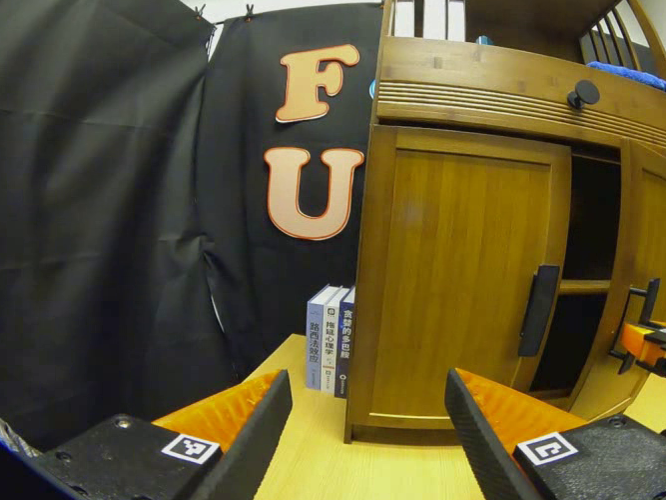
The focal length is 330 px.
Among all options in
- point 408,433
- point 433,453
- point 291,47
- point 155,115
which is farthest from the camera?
point 291,47

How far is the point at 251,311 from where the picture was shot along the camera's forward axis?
3.752 feet

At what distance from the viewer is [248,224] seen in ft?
3.498

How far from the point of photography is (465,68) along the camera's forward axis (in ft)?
1.102

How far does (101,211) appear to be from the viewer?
2.301ft

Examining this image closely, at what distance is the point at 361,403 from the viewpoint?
0.450 meters

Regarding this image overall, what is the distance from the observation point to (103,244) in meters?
0.721

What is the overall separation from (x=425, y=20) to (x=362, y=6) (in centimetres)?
72.2

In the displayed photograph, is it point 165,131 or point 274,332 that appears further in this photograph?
point 274,332

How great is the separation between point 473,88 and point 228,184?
2.896 feet

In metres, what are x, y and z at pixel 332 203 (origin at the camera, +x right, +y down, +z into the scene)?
(-0.004, -0.161, 0.974)

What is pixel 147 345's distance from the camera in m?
0.871

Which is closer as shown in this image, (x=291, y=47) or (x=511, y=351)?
(x=511, y=351)

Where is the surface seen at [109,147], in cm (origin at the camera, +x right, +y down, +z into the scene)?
(-63.7, -29.4, 68.9)

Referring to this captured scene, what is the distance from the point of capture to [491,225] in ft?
1.207

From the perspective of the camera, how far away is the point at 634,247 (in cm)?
27.3

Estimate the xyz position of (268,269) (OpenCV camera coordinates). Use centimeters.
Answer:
(-22.4, 7.9, 108.7)

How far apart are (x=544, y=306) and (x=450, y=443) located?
393 mm

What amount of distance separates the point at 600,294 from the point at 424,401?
321mm

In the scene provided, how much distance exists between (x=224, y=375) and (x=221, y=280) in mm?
420

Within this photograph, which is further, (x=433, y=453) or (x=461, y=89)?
(x=433, y=453)

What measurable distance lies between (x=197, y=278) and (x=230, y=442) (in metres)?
1.037

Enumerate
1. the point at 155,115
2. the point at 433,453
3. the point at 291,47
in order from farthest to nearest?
the point at 291,47, the point at 155,115, the point at 433,453
